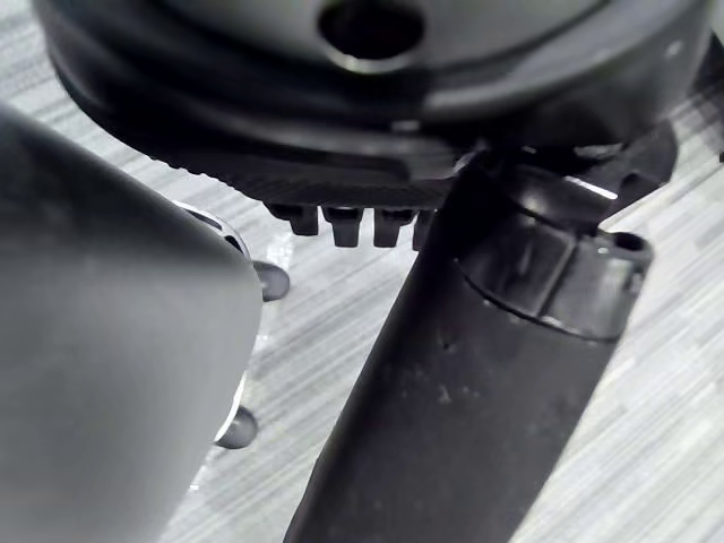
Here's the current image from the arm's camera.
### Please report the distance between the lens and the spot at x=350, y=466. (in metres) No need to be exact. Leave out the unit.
0.08

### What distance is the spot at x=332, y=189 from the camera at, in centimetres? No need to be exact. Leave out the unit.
7

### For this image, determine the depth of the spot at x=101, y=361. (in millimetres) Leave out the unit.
114

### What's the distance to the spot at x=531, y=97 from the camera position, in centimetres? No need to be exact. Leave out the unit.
5

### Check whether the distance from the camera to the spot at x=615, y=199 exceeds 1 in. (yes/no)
yes

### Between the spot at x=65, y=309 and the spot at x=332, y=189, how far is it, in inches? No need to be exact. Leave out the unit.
4

